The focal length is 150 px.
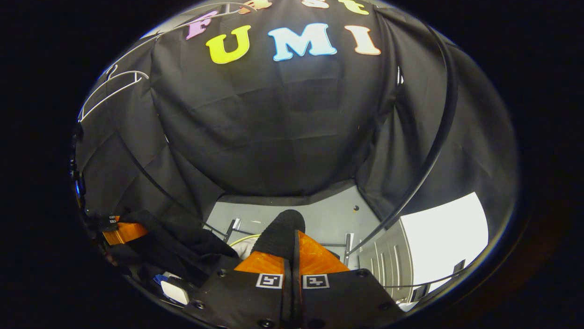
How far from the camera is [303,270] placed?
72mm

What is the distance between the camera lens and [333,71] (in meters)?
0.645

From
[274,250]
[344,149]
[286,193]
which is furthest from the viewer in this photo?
[286,193]

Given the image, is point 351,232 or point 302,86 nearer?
point 302,86

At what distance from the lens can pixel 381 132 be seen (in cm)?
87.7

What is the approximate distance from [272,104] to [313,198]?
0.806 m

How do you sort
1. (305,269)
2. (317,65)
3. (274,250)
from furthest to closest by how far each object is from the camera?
(317,65) → (274,250) → (305,269)

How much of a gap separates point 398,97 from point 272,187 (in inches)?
43.77

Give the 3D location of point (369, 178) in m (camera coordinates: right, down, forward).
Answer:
(0.578, 0.112, 1.002)

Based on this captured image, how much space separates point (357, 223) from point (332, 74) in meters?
1.082

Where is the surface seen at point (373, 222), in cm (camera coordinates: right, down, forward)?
(57.8, 46.2, 88.1)

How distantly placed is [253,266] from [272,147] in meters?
0.840

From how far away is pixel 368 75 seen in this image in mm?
627

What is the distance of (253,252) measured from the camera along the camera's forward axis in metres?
0.095

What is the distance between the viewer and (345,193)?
1.126 meters

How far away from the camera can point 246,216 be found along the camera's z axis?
100.6 centimetres

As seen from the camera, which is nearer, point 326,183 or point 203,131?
point 203,131

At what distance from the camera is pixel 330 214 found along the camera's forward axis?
1.001m

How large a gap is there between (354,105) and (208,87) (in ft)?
2.811

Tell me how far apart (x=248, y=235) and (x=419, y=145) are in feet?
4.026

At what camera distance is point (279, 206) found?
1072 mm

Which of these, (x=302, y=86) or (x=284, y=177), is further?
(x=284, y=177)

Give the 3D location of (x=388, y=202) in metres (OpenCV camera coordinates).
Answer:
(0.674, 0.294, 0.865)
